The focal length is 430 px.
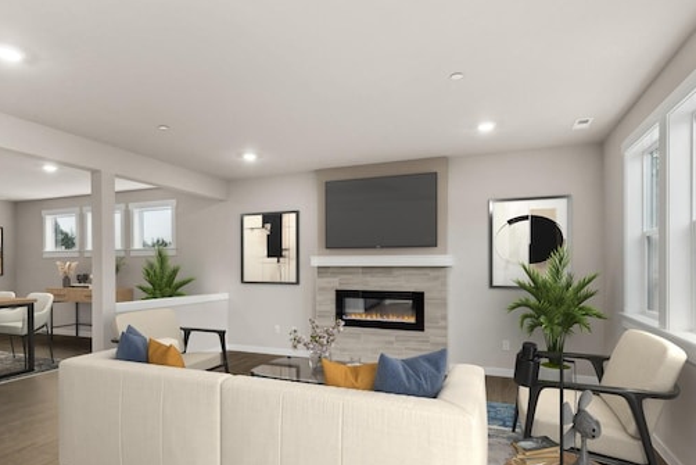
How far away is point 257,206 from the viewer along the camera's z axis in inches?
251

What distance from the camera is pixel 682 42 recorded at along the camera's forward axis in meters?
2.71

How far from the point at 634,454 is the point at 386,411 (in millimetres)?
1579

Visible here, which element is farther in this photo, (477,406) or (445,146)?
(445,146)

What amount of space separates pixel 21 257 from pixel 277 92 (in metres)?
7.87

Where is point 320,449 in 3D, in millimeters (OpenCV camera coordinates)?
(-102, 808, 1578)

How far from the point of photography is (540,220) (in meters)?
4.98

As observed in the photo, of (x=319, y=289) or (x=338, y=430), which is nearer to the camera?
(x=338, y=430)

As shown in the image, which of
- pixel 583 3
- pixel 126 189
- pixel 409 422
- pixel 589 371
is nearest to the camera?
pixel 409 422

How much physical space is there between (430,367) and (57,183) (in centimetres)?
704

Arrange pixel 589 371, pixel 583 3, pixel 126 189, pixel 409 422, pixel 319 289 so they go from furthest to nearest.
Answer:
pixel 126 189 > pixel 319 289 > pixel 589 371 > pixel 583 3 > pixel 409 422

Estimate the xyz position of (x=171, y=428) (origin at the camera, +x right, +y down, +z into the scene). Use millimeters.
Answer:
(-777, 860, 1835)

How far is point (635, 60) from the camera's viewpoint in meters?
2.93

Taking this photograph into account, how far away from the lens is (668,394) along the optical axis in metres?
2.21

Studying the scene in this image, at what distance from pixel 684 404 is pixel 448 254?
2.86 metres

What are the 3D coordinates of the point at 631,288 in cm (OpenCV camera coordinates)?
(244, 49, 384)

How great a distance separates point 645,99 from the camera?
11.2ft

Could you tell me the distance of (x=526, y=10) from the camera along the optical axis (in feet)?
7.67

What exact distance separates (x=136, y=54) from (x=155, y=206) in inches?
187

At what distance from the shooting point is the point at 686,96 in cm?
265

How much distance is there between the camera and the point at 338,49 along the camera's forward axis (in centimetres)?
269

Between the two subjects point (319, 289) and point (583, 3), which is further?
point (319, 289)

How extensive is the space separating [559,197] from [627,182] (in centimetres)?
105
